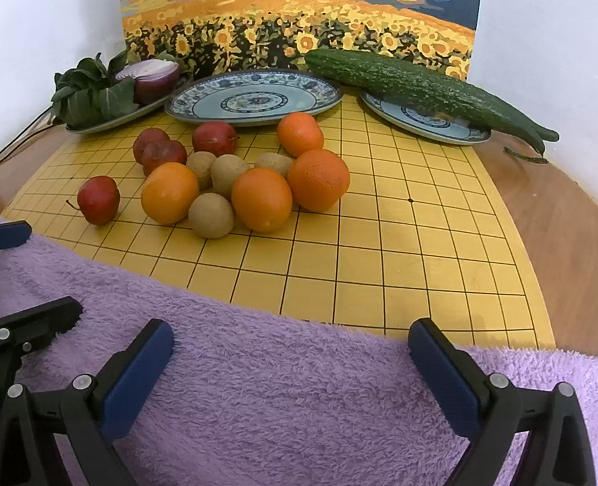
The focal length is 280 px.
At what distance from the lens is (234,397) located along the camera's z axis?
0.090 metres

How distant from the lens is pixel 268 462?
7.5cm

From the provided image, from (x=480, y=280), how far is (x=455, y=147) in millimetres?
152

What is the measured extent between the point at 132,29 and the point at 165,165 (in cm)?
33.9

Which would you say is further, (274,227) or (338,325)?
(274,227)

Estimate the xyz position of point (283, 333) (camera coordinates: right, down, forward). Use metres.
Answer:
(-0.006, 0.036, 0.108)

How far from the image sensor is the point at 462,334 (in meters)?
0.112

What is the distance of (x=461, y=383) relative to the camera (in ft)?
0.207

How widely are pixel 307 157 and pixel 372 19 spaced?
0.264m

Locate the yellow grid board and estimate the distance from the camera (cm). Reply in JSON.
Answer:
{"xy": [383, 244], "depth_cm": 14.7}

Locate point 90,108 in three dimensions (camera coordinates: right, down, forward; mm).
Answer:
(-216, -139, 209)

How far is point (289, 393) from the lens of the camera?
0.093 meters

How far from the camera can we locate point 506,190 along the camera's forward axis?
0.637 feet

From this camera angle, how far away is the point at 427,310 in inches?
4.75

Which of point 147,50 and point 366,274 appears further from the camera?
point 147,50

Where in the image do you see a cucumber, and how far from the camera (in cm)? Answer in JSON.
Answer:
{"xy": [423, 91], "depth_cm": 22.5}

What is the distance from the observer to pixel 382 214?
0.162 meters

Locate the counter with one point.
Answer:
(566, 229)

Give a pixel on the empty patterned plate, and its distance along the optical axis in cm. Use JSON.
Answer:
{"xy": [253, 100], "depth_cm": 25.8}

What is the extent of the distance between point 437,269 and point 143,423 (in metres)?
0.152

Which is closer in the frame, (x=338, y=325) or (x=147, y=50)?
(x=338, y=325)
